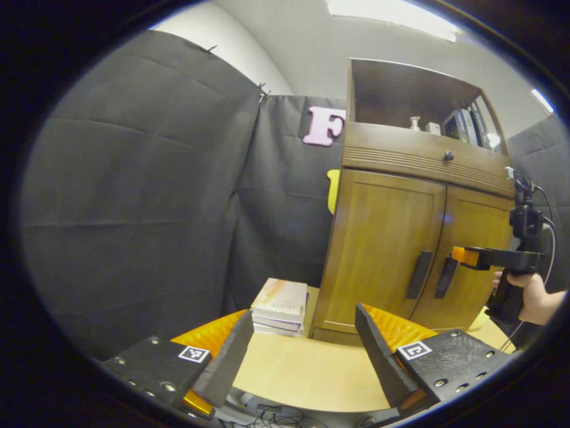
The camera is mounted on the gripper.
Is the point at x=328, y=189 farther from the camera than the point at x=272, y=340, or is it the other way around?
The point at x=328, y=189.
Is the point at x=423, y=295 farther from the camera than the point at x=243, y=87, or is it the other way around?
The point at x=243, y=87.
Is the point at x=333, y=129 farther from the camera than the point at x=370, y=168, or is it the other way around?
The point at x=333, y=129.
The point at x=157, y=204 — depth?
632 mm.
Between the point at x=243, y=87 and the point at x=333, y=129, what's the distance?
679 mm.
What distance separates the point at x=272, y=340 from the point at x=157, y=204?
698 mm.
